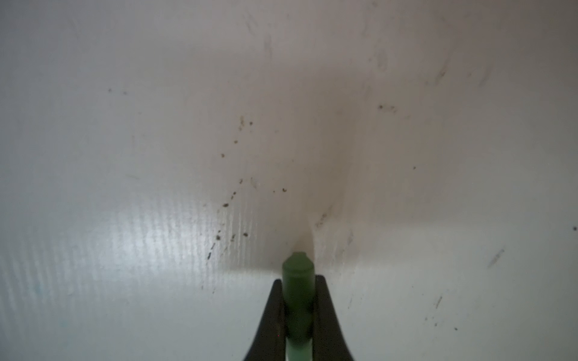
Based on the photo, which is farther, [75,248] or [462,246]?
[462,246]

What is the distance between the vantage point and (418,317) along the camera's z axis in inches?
5.15

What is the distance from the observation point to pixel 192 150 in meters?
0.082

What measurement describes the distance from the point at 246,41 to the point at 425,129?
0.087 m

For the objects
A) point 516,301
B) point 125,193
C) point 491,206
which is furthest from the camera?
point 516,301

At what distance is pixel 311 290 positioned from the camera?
7.6 centimetres

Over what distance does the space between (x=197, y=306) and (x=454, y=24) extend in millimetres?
171

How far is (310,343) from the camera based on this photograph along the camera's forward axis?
0.203 ft

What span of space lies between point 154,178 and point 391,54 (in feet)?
0.361

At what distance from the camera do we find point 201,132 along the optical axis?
81 mm

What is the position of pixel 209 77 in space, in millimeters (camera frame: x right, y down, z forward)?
(-33, -35, 77)

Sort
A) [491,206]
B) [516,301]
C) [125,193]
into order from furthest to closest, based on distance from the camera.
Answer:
[516,301] → [491,206] → [125,193]

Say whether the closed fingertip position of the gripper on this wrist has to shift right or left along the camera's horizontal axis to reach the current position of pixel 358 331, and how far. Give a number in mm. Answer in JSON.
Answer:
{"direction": "right", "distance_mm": 39}

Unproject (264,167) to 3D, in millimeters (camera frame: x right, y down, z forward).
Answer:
(-14, -3, 90)

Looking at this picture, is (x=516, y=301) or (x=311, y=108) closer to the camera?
(x=311, y=108)

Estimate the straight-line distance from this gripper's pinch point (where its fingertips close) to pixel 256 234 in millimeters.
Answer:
30

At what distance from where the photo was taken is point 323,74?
84 mm

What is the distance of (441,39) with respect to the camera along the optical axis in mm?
87

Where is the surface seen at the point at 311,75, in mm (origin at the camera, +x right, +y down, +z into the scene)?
(6, -38, 83)

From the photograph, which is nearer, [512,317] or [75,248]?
[75,248]

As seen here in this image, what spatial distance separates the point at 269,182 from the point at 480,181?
113mm

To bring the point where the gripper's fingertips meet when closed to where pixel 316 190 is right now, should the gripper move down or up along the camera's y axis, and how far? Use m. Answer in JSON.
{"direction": "up", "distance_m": 0.043}

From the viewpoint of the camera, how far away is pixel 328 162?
0.308ft

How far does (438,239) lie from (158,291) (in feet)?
0.492

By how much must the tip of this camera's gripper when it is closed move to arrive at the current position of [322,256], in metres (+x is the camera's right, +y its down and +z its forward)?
(0.015, -0.010, 0.012)

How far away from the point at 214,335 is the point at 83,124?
0.359 ft

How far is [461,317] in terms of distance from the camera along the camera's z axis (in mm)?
137
